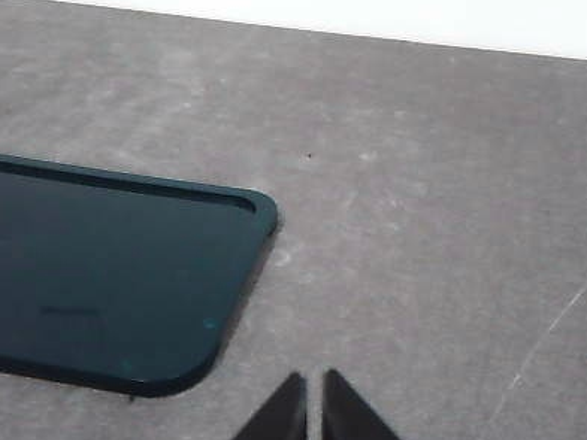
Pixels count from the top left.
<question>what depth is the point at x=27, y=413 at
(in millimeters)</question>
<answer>265 mm.</answer>
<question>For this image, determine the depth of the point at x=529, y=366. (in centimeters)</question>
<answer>29.8 cm.</answer>
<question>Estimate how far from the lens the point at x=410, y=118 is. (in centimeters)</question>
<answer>52.6 cm.</answer>
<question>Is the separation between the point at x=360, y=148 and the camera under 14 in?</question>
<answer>No.</answer>
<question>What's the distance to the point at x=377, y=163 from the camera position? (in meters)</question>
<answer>0.459 m.</answer>
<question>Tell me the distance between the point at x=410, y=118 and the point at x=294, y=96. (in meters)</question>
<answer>0.097 m.</answer>
